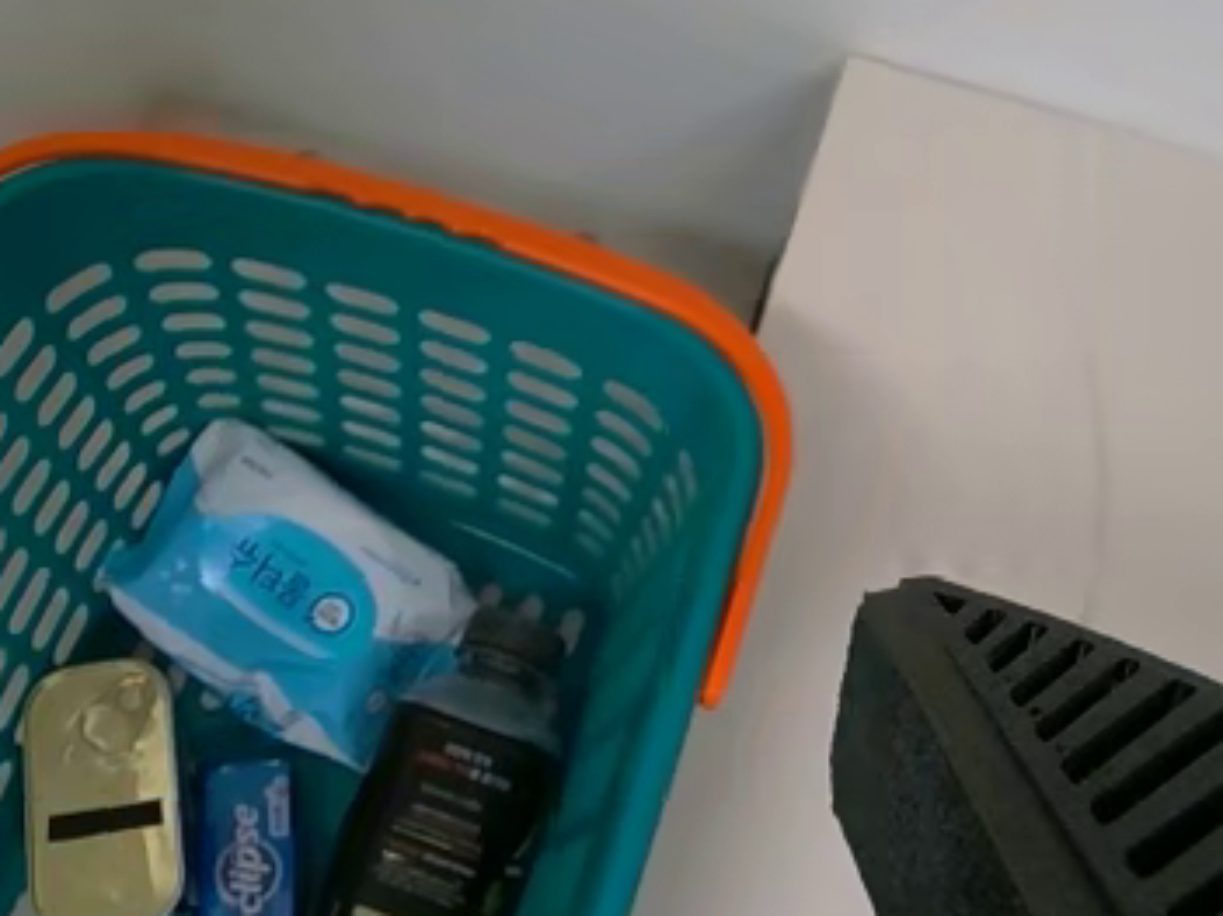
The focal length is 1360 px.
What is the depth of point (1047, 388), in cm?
45.2
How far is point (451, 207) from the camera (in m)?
0.435
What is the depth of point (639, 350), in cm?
43.1
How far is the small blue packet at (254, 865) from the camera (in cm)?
51.6
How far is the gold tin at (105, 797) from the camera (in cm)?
50.2
